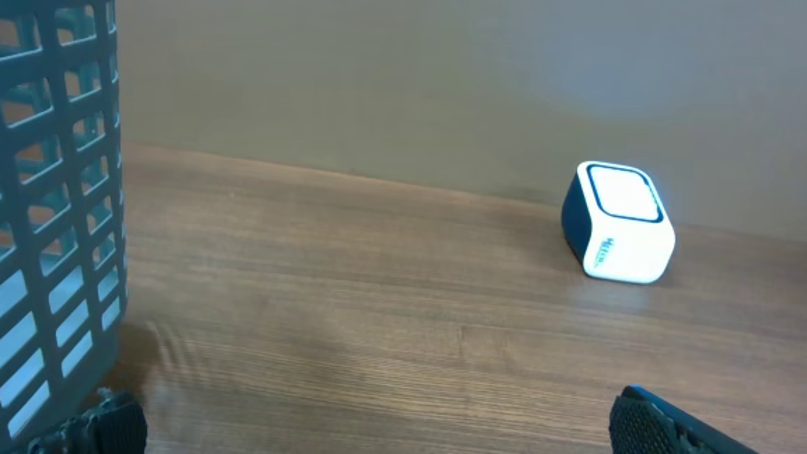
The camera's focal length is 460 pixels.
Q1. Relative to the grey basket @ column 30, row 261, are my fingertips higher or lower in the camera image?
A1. In the camera image, the fingertips appear lower than the grey basket @ column 30, row 261.

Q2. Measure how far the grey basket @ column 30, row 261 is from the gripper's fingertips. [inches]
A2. 6.9in from the fingertips.

